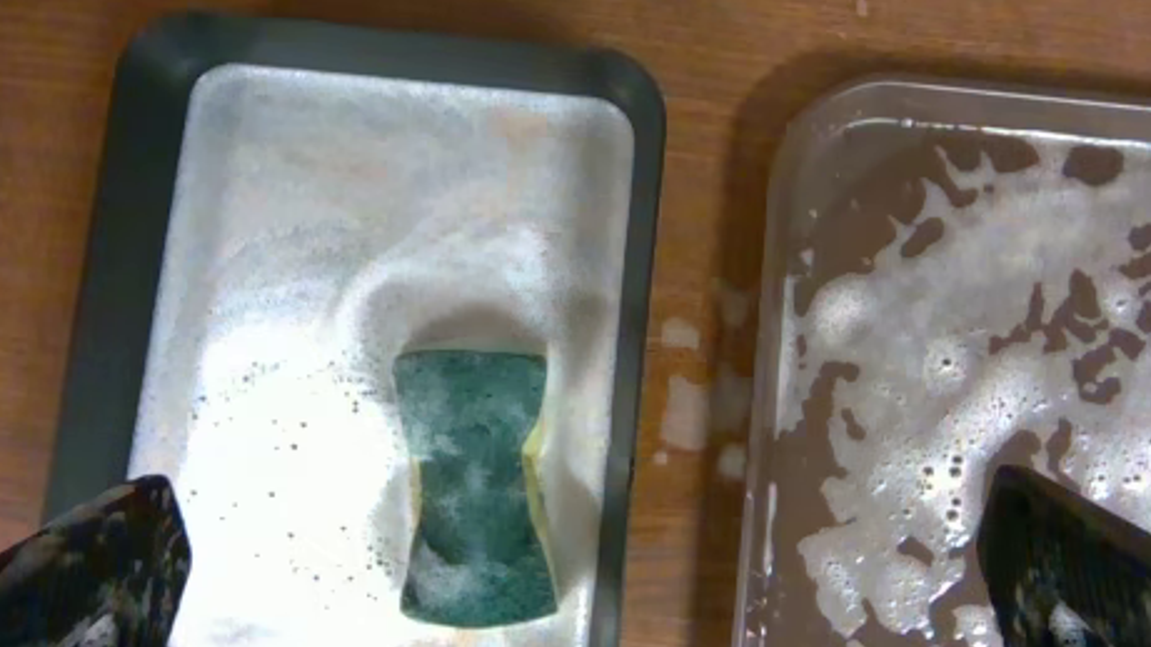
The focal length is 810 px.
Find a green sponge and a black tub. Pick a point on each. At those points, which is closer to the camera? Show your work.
Green sponge: pixel (473, 483), depth ≈ 26.5 cm
Black tub: pixel (138, 278), depth ≈ 29.2 cm
Depths: 26.5 < 29.2
Answer: green sponge
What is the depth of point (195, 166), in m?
0.307
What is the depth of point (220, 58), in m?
0.305
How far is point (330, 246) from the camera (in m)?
0.305
